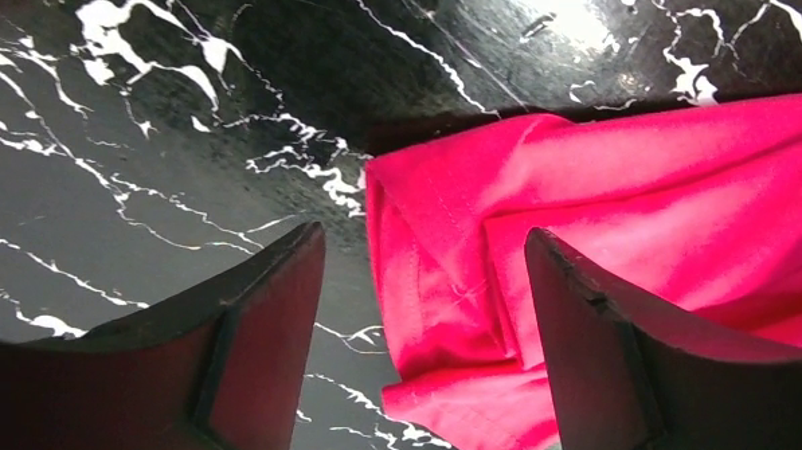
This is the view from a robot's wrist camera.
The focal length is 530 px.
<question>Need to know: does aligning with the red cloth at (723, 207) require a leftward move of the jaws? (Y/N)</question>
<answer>N</answer>
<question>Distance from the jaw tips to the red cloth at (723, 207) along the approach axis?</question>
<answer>Roughly 22 mm</answer>
